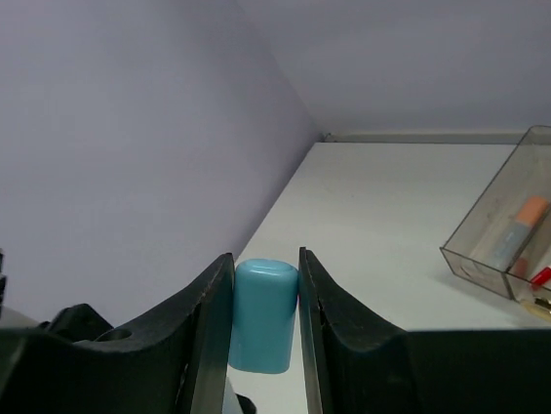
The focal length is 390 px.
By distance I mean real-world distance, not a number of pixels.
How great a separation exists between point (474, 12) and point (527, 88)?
0.140 meters

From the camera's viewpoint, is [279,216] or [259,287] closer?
[259,287]

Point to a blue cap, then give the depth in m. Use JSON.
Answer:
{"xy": [261, 311], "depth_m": 0.131}

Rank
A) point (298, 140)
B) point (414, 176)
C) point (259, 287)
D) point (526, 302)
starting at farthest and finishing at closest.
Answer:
point (298, 140) → point (414, 176) → point (526, 302) → point (259, 287)

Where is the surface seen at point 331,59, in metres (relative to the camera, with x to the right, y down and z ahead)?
(0.103, -0.274, 0.716)

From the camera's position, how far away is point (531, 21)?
1.577 feet

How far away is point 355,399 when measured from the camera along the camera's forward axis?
49 mm

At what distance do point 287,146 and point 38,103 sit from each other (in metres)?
0.482

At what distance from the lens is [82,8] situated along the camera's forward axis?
56.9cm

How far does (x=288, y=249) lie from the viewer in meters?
0.716

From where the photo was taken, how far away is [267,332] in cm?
13.3

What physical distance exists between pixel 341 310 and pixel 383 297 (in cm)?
49.0

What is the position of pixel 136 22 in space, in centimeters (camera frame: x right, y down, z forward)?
(-22.5, -29.6, 62.2)

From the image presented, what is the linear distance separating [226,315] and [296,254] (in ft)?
1.907

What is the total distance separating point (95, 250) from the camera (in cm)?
62.2

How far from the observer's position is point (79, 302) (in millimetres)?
614

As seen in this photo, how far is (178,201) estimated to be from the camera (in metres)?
0.709

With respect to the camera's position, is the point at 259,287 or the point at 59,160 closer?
the point at 259,287
